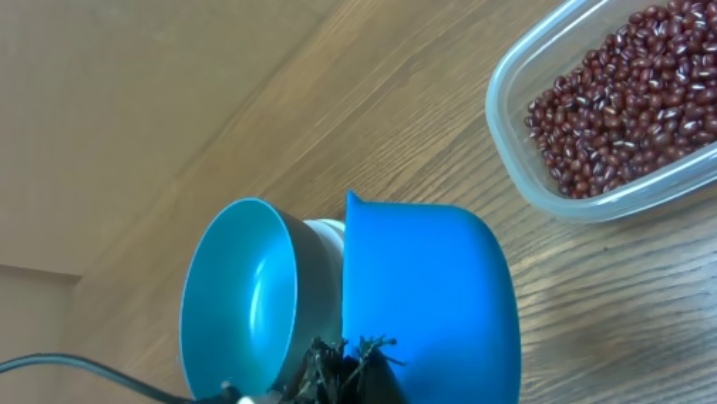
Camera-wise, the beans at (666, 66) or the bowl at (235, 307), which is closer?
The beans, by the look of it.

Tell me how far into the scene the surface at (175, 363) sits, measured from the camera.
It's 60 centimeters away.

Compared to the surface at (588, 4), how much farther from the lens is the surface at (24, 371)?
Approximately 63 centimeters.

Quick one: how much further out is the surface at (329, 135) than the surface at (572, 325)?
21 centimeters.

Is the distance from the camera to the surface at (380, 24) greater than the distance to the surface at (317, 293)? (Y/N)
Y

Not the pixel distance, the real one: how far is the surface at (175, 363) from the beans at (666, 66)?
roughly 61 centimeters

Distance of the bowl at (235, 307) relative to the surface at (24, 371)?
Roughly 73 centimeters in a straight line.

